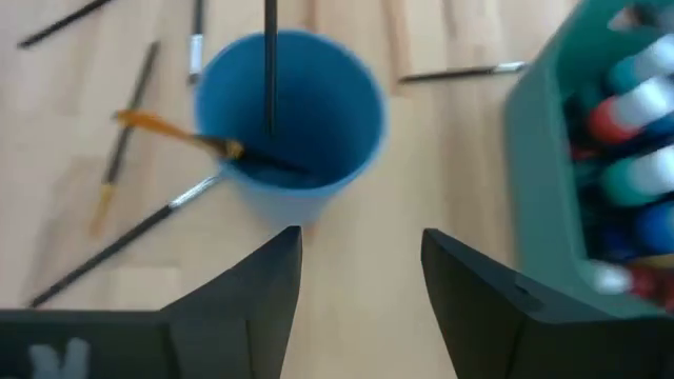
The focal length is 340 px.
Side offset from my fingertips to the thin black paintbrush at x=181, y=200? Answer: It's 12.3cm to the left.
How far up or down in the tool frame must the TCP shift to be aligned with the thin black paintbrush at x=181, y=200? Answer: The gripper should go 3.8cm down.
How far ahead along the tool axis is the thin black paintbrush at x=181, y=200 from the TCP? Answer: About 13.4cm along the axis.
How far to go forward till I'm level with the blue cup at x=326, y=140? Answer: Approx. 13.0cm.
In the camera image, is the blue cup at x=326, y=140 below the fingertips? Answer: No.
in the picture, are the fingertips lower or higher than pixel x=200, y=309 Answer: The fingertips are higher in the picture.
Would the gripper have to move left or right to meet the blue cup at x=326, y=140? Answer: Left!
